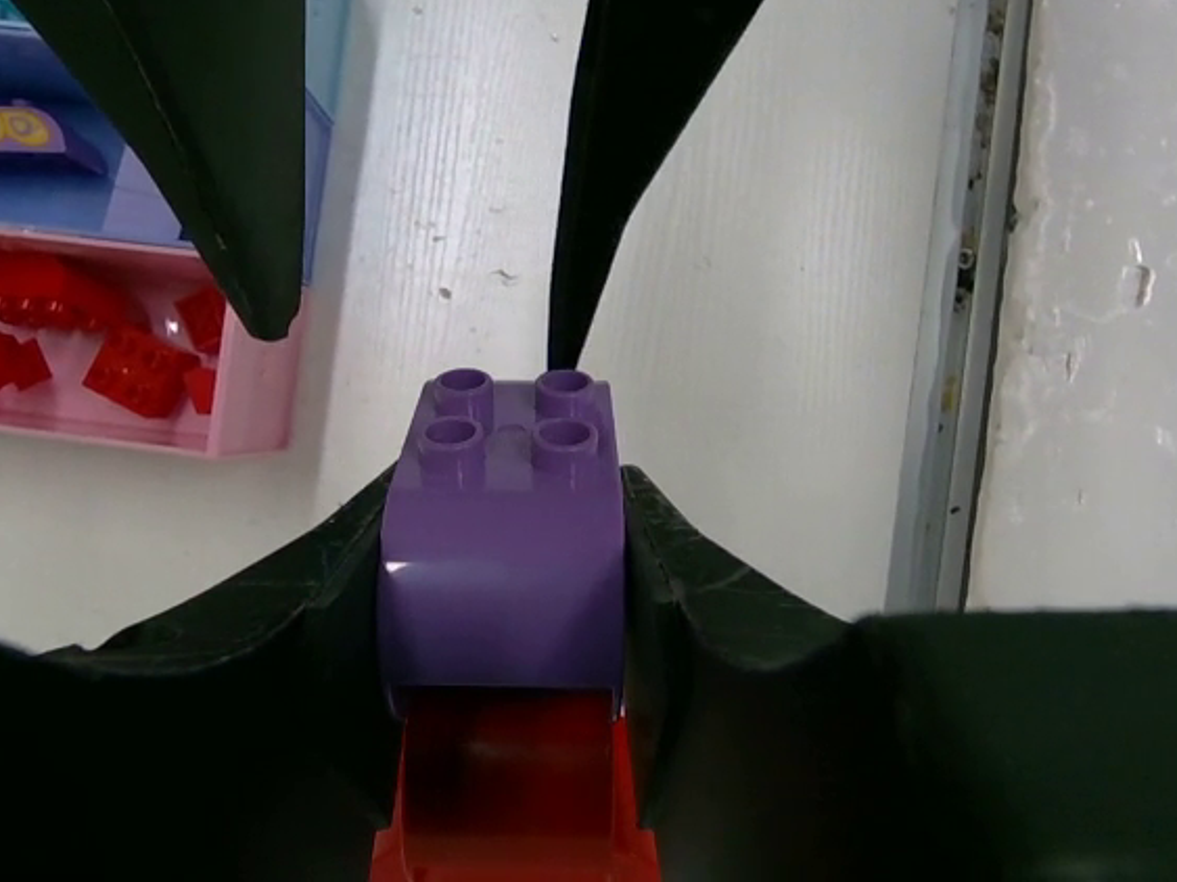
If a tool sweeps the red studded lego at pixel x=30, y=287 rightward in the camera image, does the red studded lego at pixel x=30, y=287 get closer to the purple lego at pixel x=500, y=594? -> yes
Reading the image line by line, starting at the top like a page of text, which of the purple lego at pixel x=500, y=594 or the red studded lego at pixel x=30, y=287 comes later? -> the purple lego
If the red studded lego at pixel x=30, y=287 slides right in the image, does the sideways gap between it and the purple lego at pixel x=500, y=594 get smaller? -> yes
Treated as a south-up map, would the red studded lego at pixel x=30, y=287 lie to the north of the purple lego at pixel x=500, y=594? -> no
